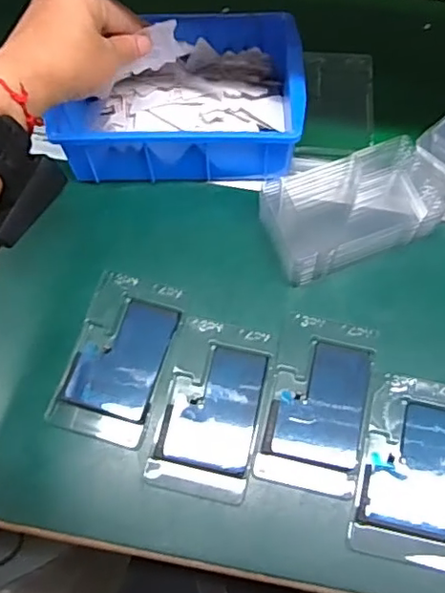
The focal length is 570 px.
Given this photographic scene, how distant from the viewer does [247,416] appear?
0.42 m

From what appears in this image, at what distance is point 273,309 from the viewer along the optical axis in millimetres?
441

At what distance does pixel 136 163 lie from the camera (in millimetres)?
467

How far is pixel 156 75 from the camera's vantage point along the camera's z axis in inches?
19.84

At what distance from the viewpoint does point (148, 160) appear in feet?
1.52

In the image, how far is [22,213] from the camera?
1.291ft

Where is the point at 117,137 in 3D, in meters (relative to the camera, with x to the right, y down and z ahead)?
(-0.081, -0.125, 0.451)

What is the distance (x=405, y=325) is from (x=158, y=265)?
20.2cm

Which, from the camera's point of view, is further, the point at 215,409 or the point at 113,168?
the point at 113,168

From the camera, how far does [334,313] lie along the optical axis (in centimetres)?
43.8

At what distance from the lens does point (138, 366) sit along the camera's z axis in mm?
430

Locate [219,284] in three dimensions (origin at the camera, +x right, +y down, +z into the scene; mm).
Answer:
(-2, -10, 452)

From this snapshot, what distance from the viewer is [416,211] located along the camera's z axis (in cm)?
43.7

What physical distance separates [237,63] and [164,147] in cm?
10.8

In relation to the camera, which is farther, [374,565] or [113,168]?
[113,168]

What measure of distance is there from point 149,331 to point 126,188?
5.28 inches

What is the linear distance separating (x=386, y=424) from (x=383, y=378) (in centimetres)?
3.4

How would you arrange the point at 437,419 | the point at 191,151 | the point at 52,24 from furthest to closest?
the point at 191,151, the point at 437,419, the point at 52,24

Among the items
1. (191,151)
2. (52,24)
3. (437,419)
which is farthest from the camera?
(191,151)

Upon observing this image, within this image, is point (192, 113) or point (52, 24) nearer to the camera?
point (52, 24)

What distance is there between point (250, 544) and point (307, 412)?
0.325ft

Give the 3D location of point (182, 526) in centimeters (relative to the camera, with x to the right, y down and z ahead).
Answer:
(-2.7, 15.8, 38.8)
